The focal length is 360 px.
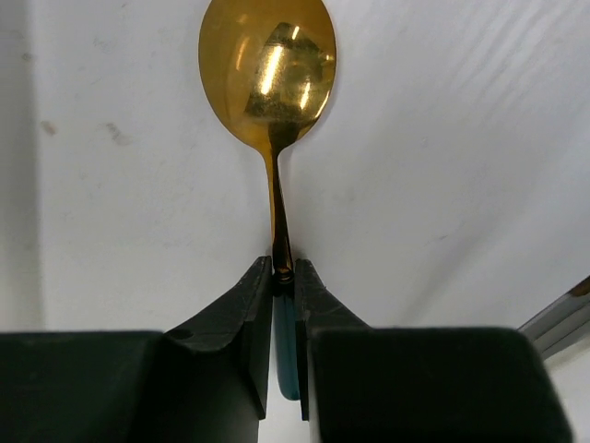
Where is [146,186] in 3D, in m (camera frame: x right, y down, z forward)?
(-0.060, -0.016, 0.142)

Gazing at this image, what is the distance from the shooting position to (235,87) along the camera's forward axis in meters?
0.108

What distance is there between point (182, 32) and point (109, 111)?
41mm

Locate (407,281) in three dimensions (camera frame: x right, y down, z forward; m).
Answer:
(0.046, 0.023, 0.150)

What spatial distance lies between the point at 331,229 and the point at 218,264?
54 mm

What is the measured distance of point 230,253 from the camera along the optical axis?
15.5 cm

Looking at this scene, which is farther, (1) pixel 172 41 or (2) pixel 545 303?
(2) pixel 545 303

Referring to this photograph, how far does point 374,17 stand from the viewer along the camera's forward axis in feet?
0.324

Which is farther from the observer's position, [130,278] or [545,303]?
[130,278]

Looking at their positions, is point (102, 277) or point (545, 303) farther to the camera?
point (102, 277)

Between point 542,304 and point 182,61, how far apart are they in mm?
164

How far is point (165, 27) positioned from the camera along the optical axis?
10.8 centimetres

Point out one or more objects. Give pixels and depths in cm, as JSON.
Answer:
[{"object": "gold spoon", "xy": [268, 69], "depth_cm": 10.5}]

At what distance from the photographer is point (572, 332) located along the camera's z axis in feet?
0.500

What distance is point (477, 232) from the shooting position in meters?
0.132

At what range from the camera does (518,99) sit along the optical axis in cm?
10.5

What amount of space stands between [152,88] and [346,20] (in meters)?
0.066

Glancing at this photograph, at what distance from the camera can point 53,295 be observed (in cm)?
19.1
